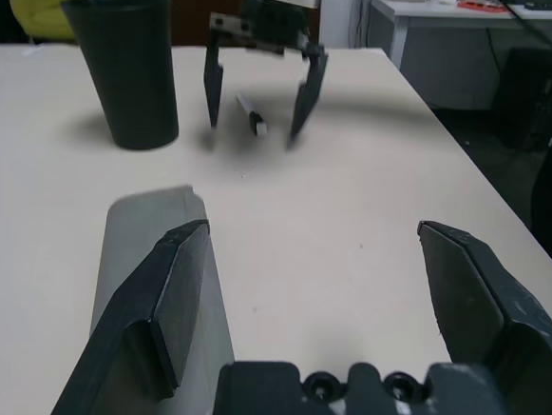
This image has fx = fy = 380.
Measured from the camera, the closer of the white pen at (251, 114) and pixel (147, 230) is pixel (147, 230).
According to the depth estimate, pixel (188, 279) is 10.1cm from the camera.
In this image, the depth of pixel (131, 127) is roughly 32.5cm.
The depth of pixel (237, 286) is 21.1cm.
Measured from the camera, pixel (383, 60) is 59.1cm away.
